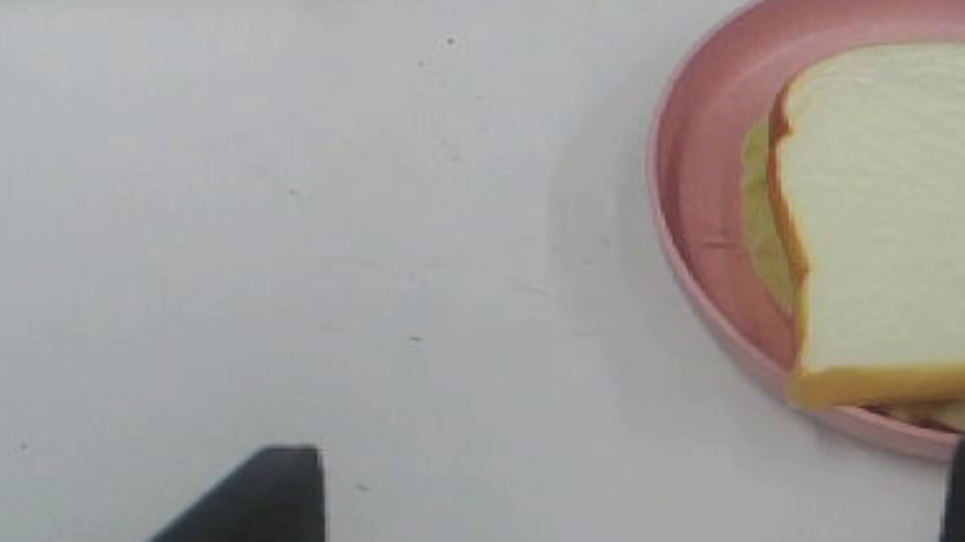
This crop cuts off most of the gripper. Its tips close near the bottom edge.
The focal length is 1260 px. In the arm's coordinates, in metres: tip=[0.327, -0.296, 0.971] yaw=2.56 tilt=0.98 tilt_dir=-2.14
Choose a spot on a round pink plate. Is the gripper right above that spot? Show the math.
Round pink plate: pixel (696, 155)
Where the gripper would land: below the image
Gap right in the image: about 0.026 m
Gap up in the image: about 0.232 m
Image right, in the arm's axes = (cos(yaw), sin(yaw)) = (cos(2.56), sin(2.56)) = (-0.836, 0.549)
Image up, in the arm's axes = (-sin(yaw), cos(yaw)) = (-0.549, -0.836)
Move = gap right * image right + gap up * image up = 0.026 * (-0.836, 0.549) + 0.232 * (-0.549, -0.836) = (-0.149, -0.180) m
New position = tip + move = (0.327, -0.296) + (-0.149, -0.180) = (0.178, -0.476) m
Distance to move = sqrt((-0.149)^2 + (-0.180)^2) = 0.234 m
Lined up (within 0.02 m)? 0.234 >= 0.02, so no
